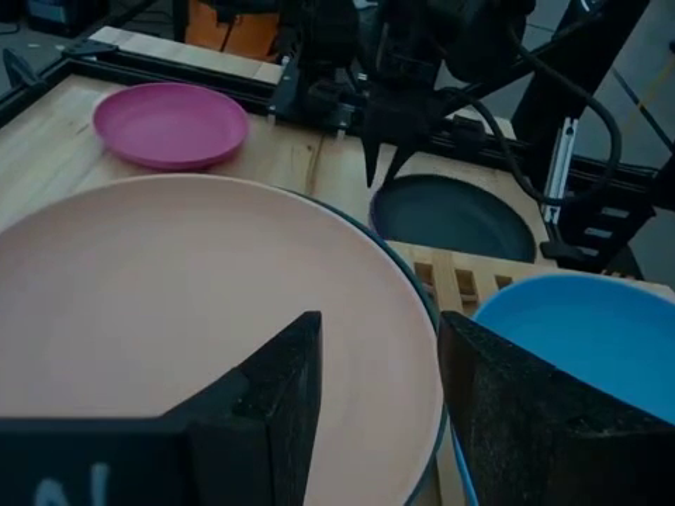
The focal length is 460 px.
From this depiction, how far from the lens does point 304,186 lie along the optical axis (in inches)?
23.75

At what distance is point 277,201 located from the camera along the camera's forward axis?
25.4 centimetres

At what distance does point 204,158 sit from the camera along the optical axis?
56.8 centimetres

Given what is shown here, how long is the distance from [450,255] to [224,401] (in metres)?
0.25

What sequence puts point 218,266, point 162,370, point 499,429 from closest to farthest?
point 499,429, point 162,370, point 218,266

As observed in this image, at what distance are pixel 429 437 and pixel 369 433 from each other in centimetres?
2.6

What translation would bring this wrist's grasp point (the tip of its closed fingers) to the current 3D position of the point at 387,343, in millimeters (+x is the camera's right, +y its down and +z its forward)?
(12, 23, 107)

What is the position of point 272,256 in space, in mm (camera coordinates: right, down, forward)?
(-36, 2, 251)

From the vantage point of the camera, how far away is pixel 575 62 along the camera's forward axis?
2.062ft

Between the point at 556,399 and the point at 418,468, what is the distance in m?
0.12

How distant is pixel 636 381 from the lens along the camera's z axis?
0.823 ft

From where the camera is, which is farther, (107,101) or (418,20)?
(107,101)

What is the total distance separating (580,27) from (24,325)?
27.35 inches

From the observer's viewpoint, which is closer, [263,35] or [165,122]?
[165,122]

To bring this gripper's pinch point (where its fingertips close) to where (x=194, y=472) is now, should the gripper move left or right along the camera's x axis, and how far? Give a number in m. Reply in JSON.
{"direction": "left", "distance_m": 0.024}

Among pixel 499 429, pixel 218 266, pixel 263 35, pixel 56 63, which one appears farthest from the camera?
pixel 263 35

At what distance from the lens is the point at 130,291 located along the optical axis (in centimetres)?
22.2

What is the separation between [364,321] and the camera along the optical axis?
227 mm

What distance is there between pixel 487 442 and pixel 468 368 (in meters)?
0.01

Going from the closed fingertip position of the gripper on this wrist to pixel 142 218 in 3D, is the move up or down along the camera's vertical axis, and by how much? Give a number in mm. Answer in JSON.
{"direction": "up", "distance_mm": 38}

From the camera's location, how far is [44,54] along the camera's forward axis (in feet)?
8.56

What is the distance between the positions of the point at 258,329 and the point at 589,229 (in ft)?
2.31

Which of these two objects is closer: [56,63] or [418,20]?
[418,20]

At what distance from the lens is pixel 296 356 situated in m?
0.08

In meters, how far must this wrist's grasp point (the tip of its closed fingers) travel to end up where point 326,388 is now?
0.10

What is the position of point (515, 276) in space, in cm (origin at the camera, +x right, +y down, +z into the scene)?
(11.6, 1.5, 29.5)

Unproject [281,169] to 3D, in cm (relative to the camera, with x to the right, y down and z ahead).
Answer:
(-7.5, -11.4, 62.2)
